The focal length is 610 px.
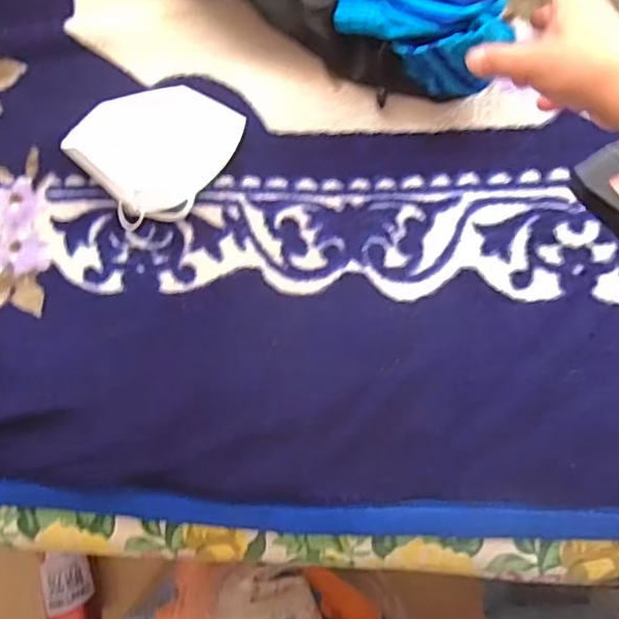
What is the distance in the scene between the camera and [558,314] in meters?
0.502

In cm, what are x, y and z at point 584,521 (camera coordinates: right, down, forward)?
(21.0, 16.3, 50.2)

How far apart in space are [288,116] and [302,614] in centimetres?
68.8

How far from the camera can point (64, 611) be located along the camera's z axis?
985 mm

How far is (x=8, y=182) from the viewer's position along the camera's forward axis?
0.508m

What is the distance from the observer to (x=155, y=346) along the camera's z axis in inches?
19.86

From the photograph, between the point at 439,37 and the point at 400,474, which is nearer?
the point at 439,37

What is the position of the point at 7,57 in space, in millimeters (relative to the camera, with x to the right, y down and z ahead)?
(-258, -215, 496)

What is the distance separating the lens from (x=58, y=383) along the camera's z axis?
50.0 cm

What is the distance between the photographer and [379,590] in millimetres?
928

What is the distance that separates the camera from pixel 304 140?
0.515 metres

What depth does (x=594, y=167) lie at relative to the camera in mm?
331

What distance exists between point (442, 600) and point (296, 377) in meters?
0.584

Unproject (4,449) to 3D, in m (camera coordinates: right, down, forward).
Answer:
(-0.254, 0.116, 0.502)

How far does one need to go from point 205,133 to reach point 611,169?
12.08 inches

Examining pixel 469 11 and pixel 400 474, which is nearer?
pixel 469 11

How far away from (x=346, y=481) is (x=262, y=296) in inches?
6.40

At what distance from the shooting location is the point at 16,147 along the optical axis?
507 mm

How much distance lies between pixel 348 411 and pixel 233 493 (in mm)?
114

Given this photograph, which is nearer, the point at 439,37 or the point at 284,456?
the point at 439,37

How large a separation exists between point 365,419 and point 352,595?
624 millimetres
